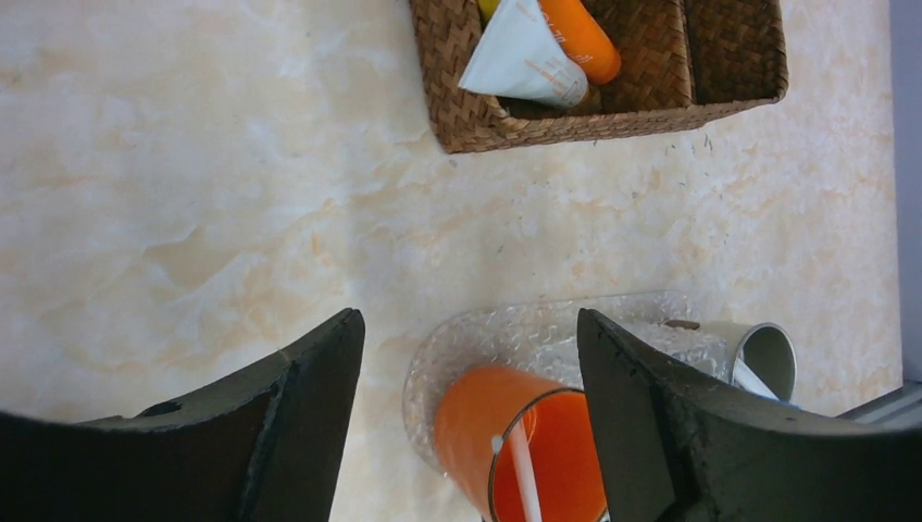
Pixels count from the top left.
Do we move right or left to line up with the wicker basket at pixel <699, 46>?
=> The wicker basket at pixel <699, 46> is positioned to the gripper's right.
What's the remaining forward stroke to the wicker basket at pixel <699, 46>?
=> The approach-axis offset between the TCP and the wicker basket at pixel <699, 46> is 32.4cm.
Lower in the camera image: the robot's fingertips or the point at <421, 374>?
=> The point at <421, 374> is lower in the camera image.
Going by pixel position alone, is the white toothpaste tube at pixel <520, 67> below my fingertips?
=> No.
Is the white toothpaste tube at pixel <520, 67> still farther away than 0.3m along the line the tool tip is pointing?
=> no
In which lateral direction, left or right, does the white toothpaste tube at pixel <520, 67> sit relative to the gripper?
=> In the photo, the white toothpaste tube at pixel <520, 67> is found to the right of the gripper.
